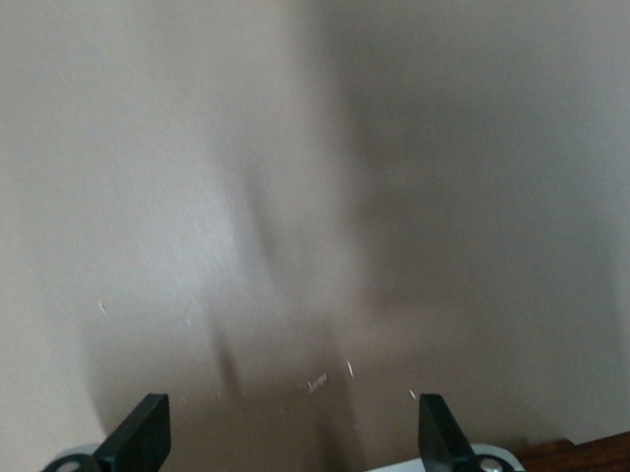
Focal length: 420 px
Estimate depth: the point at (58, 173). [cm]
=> 26.0 centimetres
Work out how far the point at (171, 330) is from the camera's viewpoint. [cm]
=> 27.7 centimetres
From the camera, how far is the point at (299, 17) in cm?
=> 24.9 centimetres
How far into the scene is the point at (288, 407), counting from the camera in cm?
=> 28.6 centimetres
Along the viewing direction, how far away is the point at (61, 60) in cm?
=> 25.0 centimetres
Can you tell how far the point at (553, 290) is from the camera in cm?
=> 27.8 centimetres
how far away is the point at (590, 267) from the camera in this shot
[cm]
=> 27.6 centimetres
